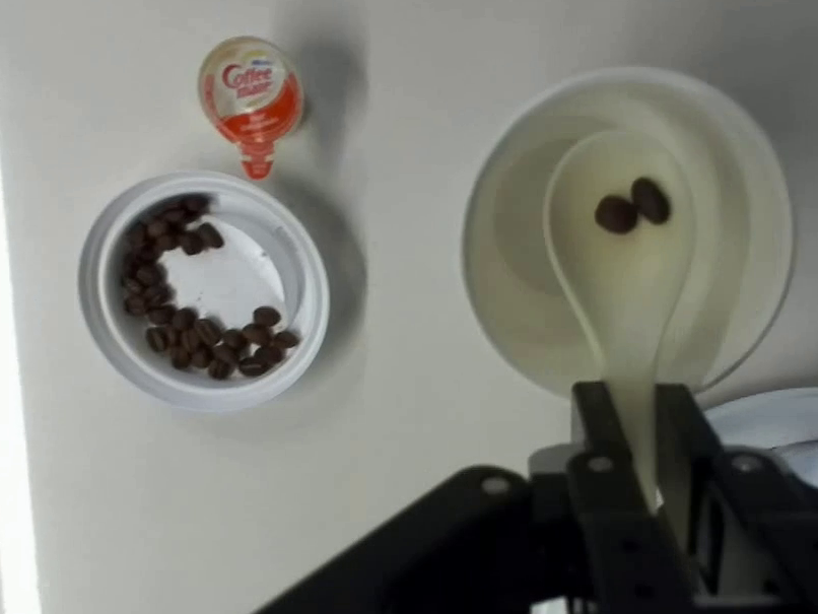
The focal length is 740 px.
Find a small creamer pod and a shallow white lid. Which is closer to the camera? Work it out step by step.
Small creamer pod: at (251, 86), depth ≈ 25.6 cm
Shallow white lid: at (236, 270), depth ≈ 29.8 cm
Depths: 25.6 < 29.8
Closer to the camera: small creamer pod
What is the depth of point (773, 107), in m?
0.292
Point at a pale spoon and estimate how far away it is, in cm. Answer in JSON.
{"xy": [624, 284], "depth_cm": 18.3}
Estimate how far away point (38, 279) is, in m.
0.294
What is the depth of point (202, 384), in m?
0.309
